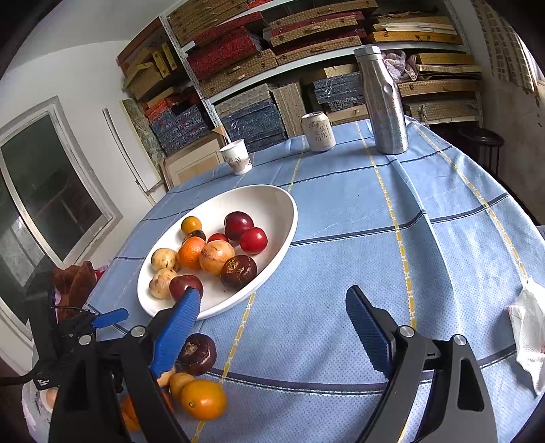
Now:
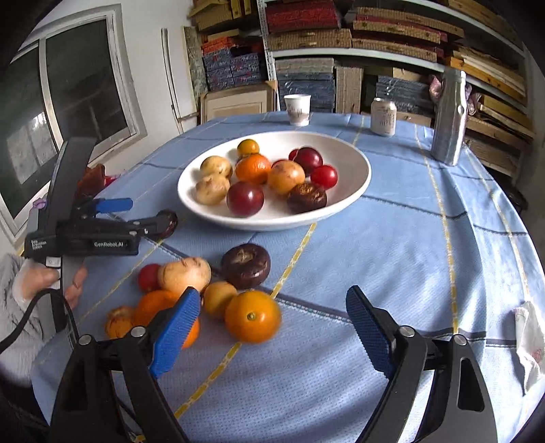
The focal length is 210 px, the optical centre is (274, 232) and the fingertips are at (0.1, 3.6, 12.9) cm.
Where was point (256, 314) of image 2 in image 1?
[194, 402]
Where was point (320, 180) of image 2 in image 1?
[249, 247]
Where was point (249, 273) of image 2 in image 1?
[196, 363]
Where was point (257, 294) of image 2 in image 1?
[197, 383]
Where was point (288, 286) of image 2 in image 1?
[235, 364]
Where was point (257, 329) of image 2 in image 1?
[202, 412]
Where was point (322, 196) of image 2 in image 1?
[248, 268]
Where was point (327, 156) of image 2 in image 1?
[259, 210]
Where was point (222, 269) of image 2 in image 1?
[179, 361]
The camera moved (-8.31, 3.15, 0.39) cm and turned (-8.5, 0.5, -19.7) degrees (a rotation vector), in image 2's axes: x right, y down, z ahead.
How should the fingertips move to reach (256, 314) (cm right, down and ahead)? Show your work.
Same point in image 1: (194, 402)
Lens distortion: too large to triangulate
Estimated depth ≈ 11.8 cm
Right of the camera ≈ -1.1 cm
Down from the camera ≈ 4.9 cm
From the fingertips = (right, down, depth) - fingertips = (-1.1, 4.9, 11.8) - (0.1, 3.6, 12.9) = (-1.2, 1.3, -1.1) cm
If I closed now, would that point be between the fingertips? yes
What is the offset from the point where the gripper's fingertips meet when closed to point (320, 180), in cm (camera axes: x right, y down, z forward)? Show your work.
Same point in image 1: (249, 247)
Lens distortion: small
With the camera's turn undone = (249, 247) rotated by (8.5, -0.5, 19.7) degrees = (249, 207)
Shift in x = 249 - 320 = -71 px
Pixels from centre = 249 - 274 = -25 px
Depth = (focal length · move right - pixels from centre · move ahead) / shift = (210 · (-8.31) - (-25) · 0.39) / (-71) = (-1745.1 - (-9.75)) / (-71) = -1735.35 / (-71) = 24.4 cm
Right of the camera ≈ 5.6 cm
Down from the camera ≈ -6.2 cm
From the fingertips = (right, down, depth) - fingertips = (5.6, -6.2, 24.4) - (0.1, 3.6, 12.9) = (5.5, -9.8, 11.5) cm
If I closed now, would that point be between the fingertips? no
